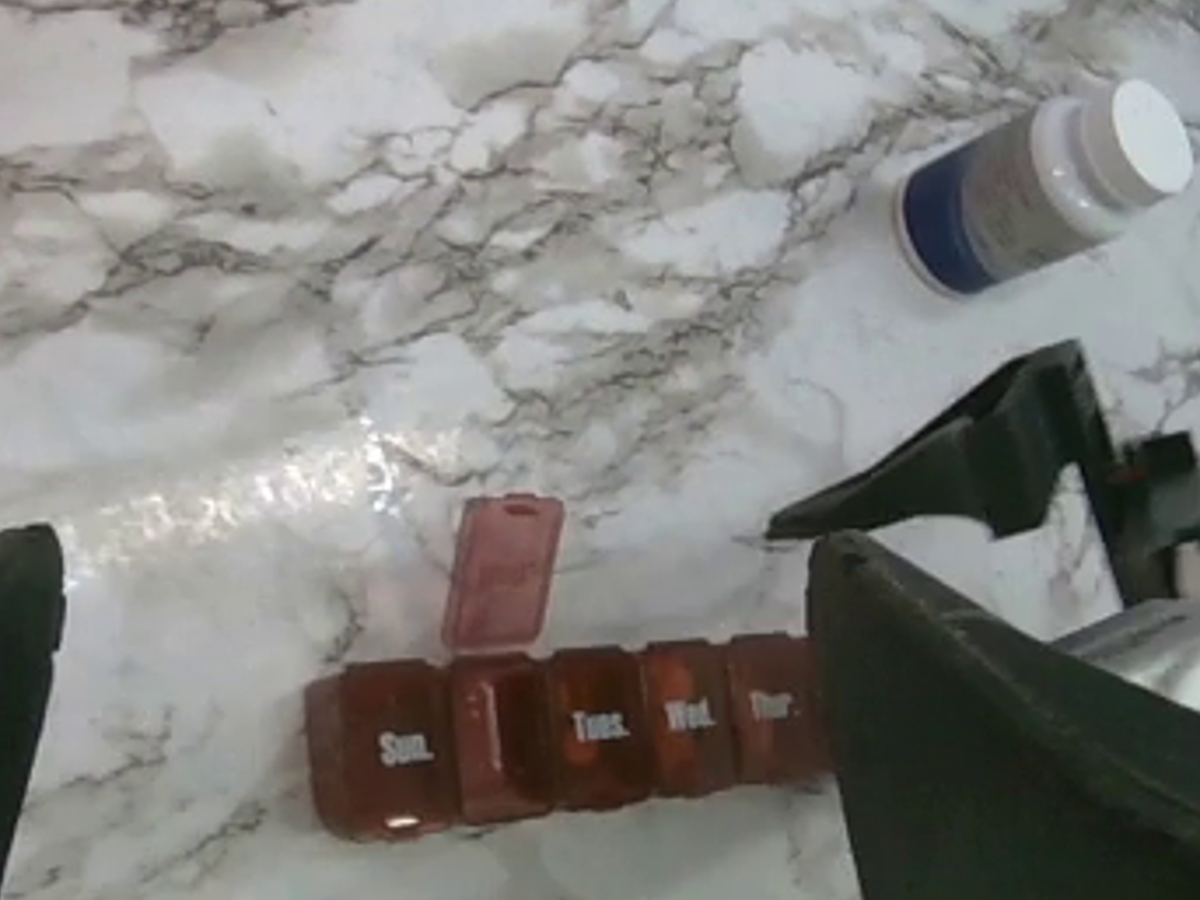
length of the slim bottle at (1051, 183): 9 cm
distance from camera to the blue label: 47 cm
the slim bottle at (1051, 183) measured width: 5 cm
